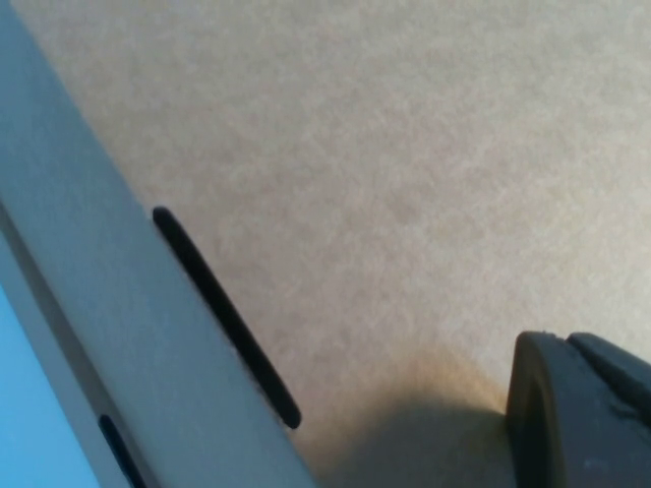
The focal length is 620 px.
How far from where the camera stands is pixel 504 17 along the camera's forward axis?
0.520 ft

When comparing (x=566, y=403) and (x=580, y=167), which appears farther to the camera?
(x=580, y=167)

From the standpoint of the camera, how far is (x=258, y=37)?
13.8 cm

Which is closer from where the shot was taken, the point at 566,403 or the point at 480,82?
the point at 566,403

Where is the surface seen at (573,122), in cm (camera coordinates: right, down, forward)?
(5.8, -3.0, 14.7)

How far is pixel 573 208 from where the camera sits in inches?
5.35

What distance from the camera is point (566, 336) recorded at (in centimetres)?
12.3

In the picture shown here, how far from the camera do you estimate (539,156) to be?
14.0 cm

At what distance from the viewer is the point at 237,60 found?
13.3 centimetres

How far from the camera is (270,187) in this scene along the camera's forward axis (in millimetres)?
123

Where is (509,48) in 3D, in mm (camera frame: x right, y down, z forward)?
(45, -50, 154)

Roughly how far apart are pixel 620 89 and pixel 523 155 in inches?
1.49

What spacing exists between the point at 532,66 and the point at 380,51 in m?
0.039

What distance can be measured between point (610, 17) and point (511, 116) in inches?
2.07

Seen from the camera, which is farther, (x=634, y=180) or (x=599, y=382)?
(x=634, y=180)

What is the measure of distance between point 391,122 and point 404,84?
0.011 meters

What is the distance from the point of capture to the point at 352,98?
137 mm

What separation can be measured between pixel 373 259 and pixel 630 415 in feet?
0.174

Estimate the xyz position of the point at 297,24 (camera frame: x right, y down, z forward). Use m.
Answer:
(-0.007, -0.051, 0.142)

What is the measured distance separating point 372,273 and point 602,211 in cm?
5.5

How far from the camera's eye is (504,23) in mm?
157
